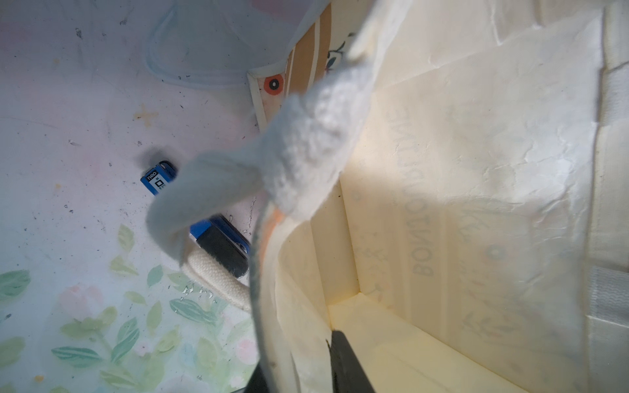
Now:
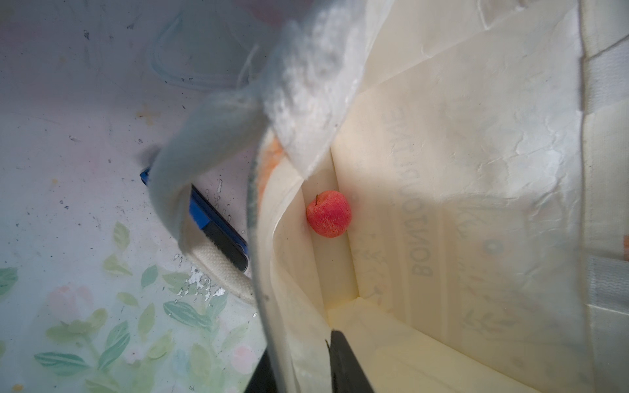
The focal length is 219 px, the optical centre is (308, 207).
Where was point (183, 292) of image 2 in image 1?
[188, 290]
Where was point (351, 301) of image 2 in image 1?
[352, 299]
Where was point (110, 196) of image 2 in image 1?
[113, 200]
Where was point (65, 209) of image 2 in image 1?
[70, 213]
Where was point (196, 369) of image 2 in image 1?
[203, 361]
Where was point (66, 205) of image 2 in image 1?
[70, 209]
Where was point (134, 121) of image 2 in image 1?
[132, 123]
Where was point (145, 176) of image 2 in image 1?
[146, 182]
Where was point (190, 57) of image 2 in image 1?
[186, 53]
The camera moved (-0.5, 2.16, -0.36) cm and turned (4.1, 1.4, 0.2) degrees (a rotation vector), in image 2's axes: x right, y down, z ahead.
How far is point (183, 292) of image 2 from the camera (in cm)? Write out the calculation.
In image 1: (188, 290)
Lens distortion: small
Without the rotation = (188, 290) rotated by (-4.1, -1.4, -0.2) degrees = (177, 310)
Disparity in y = 310 - 292 = 18 px
Pixels from centre = 310 - 207 = 103 px
Depth = (focal length × move down - pixels from centre × move ahead) / disparity = (219 × 2.16 - 103 × (-0.36)) / 18 = (473.04 - (-37.08)) / 18 = 510.12 / 18 = 28.3 cm
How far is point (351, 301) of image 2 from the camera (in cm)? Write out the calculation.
In image 1: (352, 299)
Lens distortion: small
Without the rotation = (352, 299) rotated by (-4.1, -1.4, -0.2) degrees = (348, 317)
Disparity in y = 317 - 301 = 16 px
Pixels from centre = 317 - 207 = 110 px
Depth = (focal length × move down - pixels from centre × move ahead) / disparity = (219 × 2.16 - 110 × (-0.36)) / 16 = (473.04 - (-39.6)) / 16 = 512.64 / 16 = 32.0 cm
